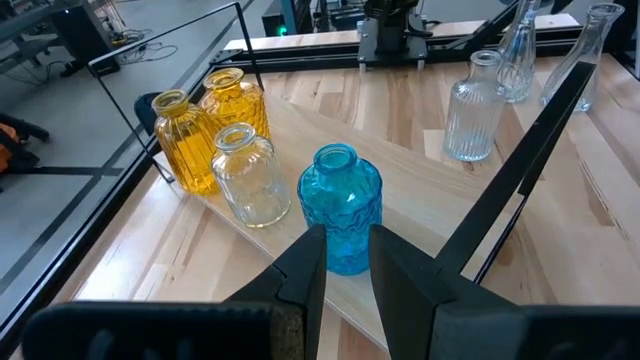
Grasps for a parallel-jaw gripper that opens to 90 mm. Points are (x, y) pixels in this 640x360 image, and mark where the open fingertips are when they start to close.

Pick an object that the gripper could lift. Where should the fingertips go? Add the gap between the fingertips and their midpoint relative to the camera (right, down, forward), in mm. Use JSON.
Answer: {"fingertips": [[446, 87], [510, 78]], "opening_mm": 71, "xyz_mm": [175, -112, 361]}

